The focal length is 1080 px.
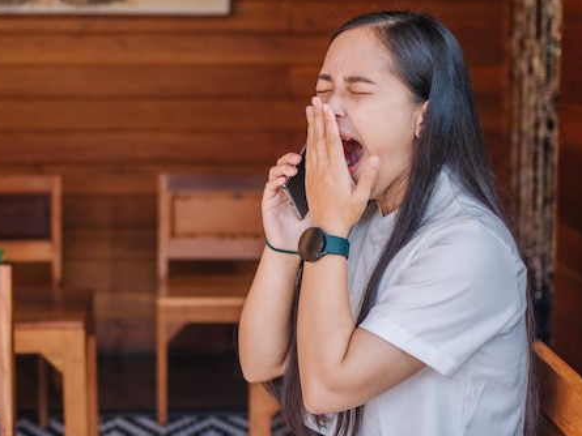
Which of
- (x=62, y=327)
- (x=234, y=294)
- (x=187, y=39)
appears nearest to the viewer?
(x=62, y=327)

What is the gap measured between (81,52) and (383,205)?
2.75 m

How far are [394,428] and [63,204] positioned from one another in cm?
298

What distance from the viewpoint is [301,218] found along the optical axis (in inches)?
62.8

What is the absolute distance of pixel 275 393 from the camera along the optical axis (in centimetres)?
167

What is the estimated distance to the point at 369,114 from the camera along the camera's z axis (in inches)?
57.0

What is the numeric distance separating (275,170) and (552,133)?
2556 millimetres

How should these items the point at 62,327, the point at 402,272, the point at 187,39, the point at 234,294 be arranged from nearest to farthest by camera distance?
the point at 402,272 < the point at 62,327 < the point at 234,294 < the point at 187,39

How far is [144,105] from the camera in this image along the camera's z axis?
4.15 m

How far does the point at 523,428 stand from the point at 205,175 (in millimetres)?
2339

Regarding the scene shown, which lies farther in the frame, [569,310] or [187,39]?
[187,39]

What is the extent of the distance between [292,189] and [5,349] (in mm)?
659

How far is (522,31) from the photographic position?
403 cm

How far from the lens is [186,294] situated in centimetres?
346

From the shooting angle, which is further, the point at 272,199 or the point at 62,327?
the point at 62,327

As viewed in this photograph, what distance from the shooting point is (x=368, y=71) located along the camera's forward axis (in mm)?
1449

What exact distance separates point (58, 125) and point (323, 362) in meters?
3.00

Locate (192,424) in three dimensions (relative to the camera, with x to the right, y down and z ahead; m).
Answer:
(-0.32, 0.68, 3.53)

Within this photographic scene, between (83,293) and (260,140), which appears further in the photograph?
(260,140)

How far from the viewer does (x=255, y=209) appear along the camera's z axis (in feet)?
12.1

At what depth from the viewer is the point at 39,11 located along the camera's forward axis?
3998mm

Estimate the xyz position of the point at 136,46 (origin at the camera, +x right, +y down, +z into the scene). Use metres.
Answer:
(-0.59, -0.65, 4.10)

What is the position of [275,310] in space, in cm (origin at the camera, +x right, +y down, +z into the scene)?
(-2, 13, 158)
